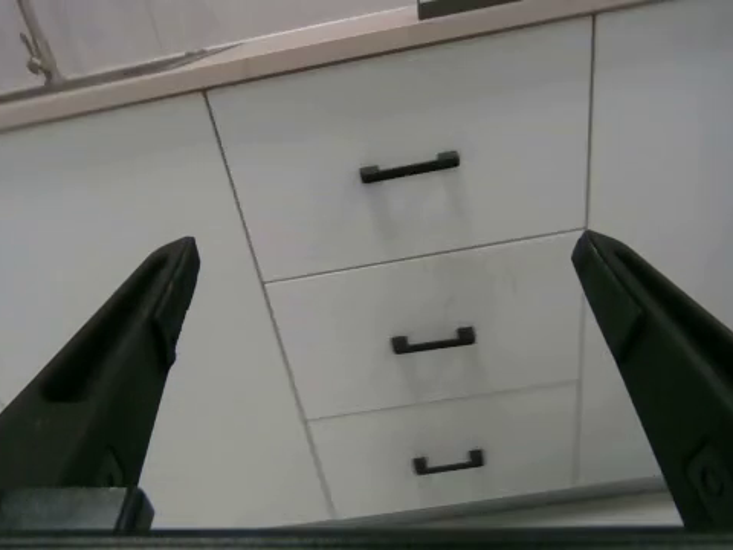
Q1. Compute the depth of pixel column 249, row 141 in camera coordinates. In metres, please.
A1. 0.500 m from the camera.

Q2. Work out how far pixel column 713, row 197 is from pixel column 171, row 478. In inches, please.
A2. 30.3 in or so.

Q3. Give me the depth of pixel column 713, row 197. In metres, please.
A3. Estimated at 0.558 m.

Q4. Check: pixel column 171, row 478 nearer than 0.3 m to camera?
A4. No.

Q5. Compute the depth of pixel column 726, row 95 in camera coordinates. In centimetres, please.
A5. Maybe 50.9 cm.

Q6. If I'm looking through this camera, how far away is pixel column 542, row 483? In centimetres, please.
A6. That's 74.8 cm.

